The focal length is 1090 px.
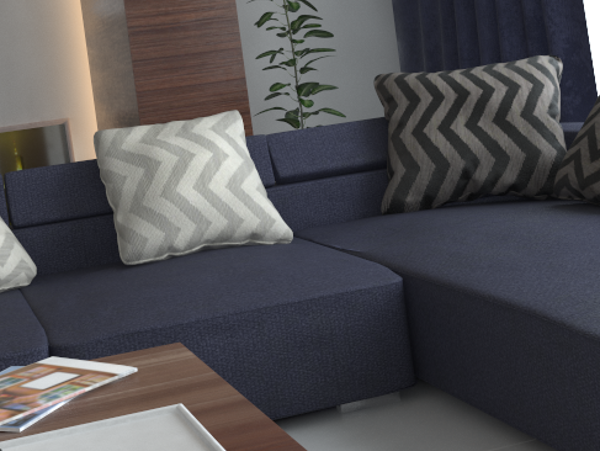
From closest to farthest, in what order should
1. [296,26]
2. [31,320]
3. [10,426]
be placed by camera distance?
[10,426] → [31,320] → [296,26]

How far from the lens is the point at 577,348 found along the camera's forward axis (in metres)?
1.99

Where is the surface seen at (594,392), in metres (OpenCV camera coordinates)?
(0.50, 0.28, 1.97)

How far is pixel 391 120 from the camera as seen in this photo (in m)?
3.46

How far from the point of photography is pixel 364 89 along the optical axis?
565cm

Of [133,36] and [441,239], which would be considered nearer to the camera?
[441,239]

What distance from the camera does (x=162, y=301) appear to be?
8.28ft

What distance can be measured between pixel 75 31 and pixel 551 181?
280 centimetres

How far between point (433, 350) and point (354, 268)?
0.92 feet

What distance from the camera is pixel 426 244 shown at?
9.05 ft

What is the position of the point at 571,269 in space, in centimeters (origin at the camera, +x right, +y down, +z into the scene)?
(55, 9, 231)

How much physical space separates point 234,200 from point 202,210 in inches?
4.0

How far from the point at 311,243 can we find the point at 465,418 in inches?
32.1

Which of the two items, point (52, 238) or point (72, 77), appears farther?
point (72, 77)

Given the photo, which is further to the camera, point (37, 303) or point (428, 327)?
point (37, 303)

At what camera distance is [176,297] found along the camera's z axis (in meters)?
2.54

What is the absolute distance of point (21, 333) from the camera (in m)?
2.41

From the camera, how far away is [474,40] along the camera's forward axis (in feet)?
16.3

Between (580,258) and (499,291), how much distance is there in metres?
0.23

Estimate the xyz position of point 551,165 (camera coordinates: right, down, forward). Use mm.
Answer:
(735, -180, 3271)

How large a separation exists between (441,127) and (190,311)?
1243mm

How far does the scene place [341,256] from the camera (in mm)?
2847

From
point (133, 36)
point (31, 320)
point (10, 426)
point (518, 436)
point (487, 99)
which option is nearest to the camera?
point (10, 426)
